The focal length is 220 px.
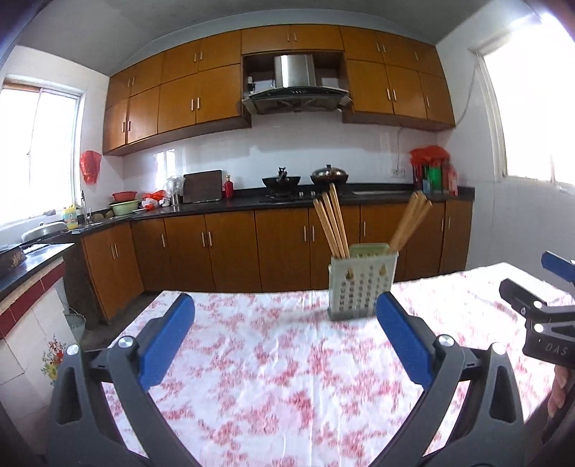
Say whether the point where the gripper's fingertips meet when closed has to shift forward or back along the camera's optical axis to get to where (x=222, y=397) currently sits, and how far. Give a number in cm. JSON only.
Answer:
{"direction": "forward", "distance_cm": 11.3}

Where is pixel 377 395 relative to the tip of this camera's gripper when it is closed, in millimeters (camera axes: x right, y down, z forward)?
(128, 190, 97)

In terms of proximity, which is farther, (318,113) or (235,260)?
(318,113)

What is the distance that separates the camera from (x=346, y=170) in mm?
2012

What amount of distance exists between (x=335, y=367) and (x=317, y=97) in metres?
1.802

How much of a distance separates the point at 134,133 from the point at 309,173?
1.795 metres

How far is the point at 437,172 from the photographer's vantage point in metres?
1.736

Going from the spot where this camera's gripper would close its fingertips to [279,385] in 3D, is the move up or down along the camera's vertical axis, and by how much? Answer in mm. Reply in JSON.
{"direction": "down", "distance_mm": 188}

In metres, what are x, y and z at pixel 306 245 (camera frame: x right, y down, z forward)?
(0.142, 0.077, 1.593)

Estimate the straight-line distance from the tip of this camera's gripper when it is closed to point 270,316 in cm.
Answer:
35.9

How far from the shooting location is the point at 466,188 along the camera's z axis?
4.990 ft

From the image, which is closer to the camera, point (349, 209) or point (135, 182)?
point (349, 209)

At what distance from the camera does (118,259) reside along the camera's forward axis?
4.601ft

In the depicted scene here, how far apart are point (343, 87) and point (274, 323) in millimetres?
2040

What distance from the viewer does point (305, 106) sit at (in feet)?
5.713

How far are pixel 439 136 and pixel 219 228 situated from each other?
242.7 cm

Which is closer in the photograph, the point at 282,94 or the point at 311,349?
the point at 311,349

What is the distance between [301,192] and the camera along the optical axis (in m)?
1.774

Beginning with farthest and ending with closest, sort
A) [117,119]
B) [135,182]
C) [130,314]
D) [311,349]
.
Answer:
1. [135,182]
2. [117,119]
3. [130,314]
4. [311,349]

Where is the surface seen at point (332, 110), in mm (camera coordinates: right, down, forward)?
(456, -1210, 1886)

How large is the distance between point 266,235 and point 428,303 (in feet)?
4.126

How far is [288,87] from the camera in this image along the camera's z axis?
142.5 cm

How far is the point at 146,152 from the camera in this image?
2007 millimetres

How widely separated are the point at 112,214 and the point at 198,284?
1298mm

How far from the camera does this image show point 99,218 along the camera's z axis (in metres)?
1.610

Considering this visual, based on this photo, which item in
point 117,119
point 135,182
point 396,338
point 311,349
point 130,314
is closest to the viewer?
point 396,338

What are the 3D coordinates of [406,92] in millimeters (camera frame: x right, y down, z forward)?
(1087, -1284, 1470)
